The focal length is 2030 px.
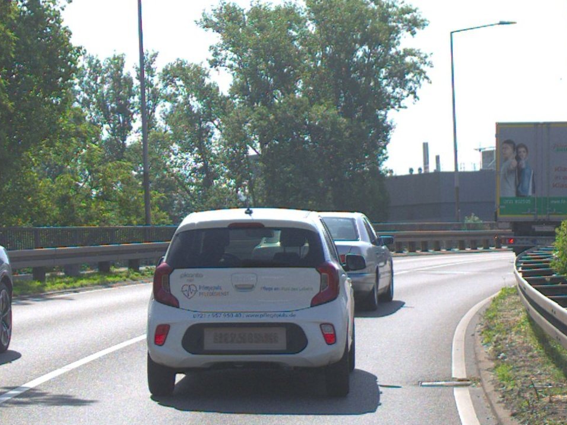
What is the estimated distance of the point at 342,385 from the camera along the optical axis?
605 inches

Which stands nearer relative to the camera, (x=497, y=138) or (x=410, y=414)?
(x=410, y=414)

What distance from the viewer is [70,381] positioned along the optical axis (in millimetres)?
17273

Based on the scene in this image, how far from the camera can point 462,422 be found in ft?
47.0

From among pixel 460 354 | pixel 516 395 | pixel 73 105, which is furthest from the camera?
pixel 73 105

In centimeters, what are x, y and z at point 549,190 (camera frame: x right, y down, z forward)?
(700, -57, 5380)

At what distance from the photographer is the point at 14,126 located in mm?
43009

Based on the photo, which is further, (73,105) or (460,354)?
(73,105)

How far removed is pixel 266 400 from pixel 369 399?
79cm

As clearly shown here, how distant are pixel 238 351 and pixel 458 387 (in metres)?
2.67

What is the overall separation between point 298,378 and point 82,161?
3846 cm

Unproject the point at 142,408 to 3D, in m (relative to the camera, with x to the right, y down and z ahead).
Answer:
(-1.06, 1.46, 15.21)

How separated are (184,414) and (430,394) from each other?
8.10 ft

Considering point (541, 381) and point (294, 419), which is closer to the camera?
point (294, 419)

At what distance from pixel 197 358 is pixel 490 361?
4.88 m

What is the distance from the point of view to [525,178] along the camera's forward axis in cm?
5397

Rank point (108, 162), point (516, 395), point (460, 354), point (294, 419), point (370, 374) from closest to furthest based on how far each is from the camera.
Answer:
point (294, 419), point (516, 395), point (370, 374), point (460, 354), point (108, 162)

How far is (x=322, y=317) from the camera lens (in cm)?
1523

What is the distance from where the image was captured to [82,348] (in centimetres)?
2093

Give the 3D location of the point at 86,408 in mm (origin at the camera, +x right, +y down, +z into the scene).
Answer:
(-1475, 1460, 15192)

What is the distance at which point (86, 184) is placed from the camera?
53.5 meters

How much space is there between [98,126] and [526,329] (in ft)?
101

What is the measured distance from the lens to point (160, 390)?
15341 millimetres
